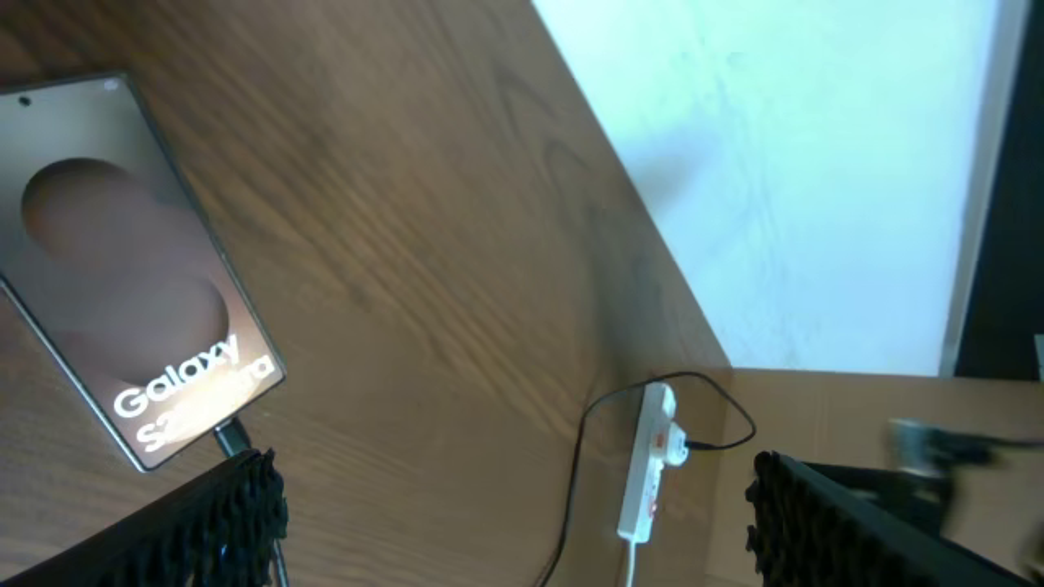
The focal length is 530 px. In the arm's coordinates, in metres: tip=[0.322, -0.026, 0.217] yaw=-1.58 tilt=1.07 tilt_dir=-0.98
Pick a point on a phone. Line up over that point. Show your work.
Phone: pixel (118, 276)
Where the gripper would land: (75, 389)
Error right in the picture ≈ 0.012 m
Error up in the picture ≈ 0.048 m
Picture right, in the arm's axes = (cos(yaw), sin(yaw)) = (cos(-1.58), sin(-1.58)) = (-0.009, -1.000)
Picture up, in the arm's axes = (-sin(yaw), cos(yaw)) = (1.000, -0.009)
Move = error right * picture right + error up * picture up = 0.012 * (-0.009, -1.000) + 0.048 * (1.000, -0.009) = (0.048, -0.012) m
Target = tip + move = (0.322, -0.026) + (0.048, -0.012) = (0.370, -0.038) m
Length of the move = sqrt(0.048^2 + (-0.012)^2) = 0.049 m
Already lined up (within 0.02 m)? 0.049 >= 0.02, so no
